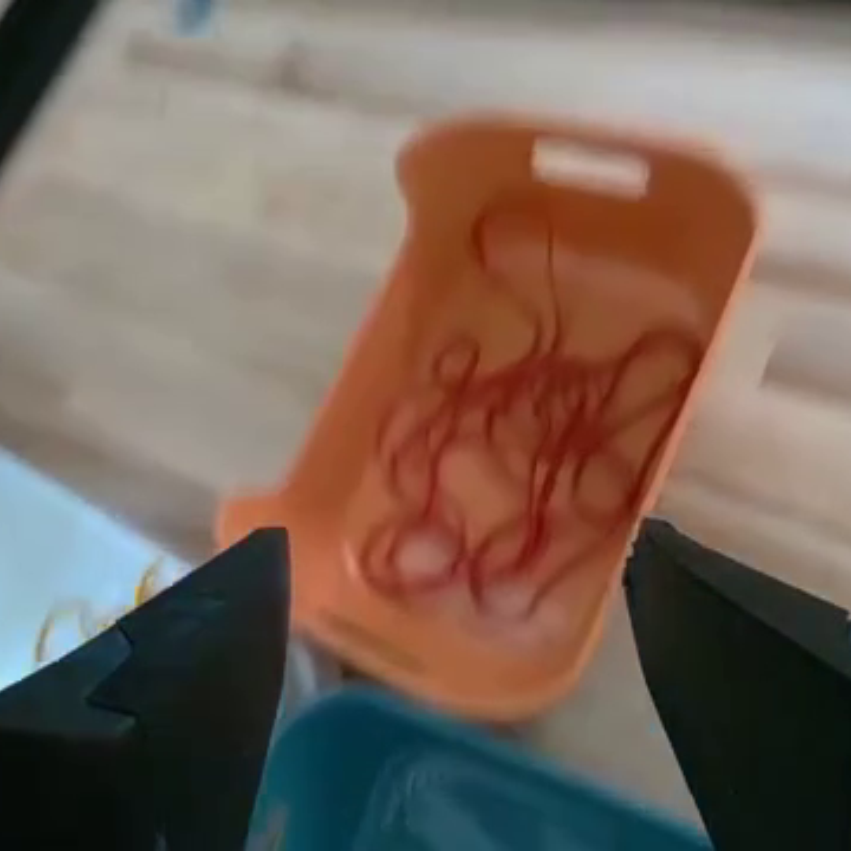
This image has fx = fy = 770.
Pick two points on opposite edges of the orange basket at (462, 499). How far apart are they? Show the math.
Physical size ~ 21.2 cm
Opposite edges: (362, 669), (629, 135)
Size in the image = sqrt((629 - 362)**2 + (669 - 135)**2) = 597 px
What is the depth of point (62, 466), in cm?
43.1
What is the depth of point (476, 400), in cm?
34.8
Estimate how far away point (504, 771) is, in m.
0.289
